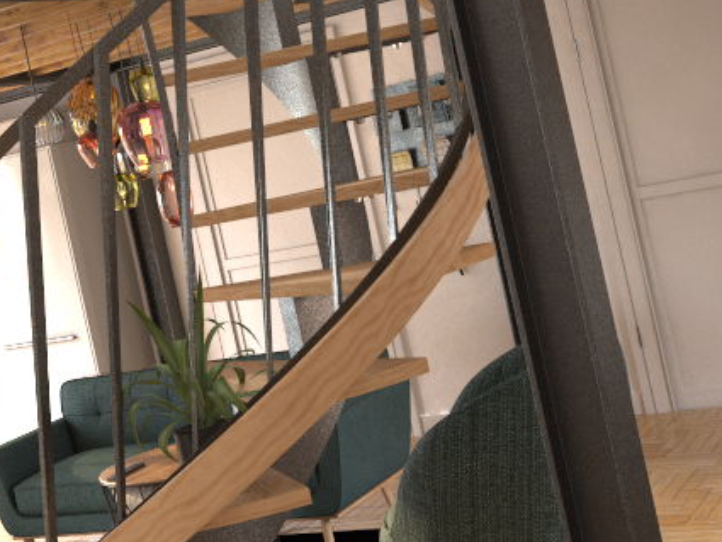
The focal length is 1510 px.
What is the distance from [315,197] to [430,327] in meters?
3.94

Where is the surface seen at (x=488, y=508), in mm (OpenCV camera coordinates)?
(372, 702, 4592)

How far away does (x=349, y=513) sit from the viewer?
7.04 metres

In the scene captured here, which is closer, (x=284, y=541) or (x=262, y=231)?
(x=262, y=231)

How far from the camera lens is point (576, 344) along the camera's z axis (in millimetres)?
2865

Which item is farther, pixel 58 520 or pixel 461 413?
pixel 58 520

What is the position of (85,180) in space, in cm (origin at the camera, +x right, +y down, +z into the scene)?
(-162, -53, 874)

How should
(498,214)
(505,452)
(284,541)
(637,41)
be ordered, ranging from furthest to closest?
(637,41)
(284,541)
(505,452)
(498,214)

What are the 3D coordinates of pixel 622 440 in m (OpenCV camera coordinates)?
(0.47, 0.31, 2.84)

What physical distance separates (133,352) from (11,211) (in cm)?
111

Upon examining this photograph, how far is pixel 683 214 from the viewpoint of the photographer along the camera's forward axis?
759 cm

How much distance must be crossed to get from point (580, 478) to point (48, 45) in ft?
14.0

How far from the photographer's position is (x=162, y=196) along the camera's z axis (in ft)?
19.8

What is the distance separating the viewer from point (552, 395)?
9.53ft

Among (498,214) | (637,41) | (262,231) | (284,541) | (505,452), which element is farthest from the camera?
(637,41)

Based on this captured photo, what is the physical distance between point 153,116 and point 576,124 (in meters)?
2.72

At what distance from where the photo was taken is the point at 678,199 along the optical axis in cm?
758

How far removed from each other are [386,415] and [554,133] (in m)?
4.04

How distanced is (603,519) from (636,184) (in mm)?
4911

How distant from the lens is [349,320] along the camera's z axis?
12.4 feet

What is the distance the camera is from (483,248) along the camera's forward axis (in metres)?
4.16

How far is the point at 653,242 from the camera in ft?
25.2

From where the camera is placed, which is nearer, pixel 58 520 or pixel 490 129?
pixel 490 129
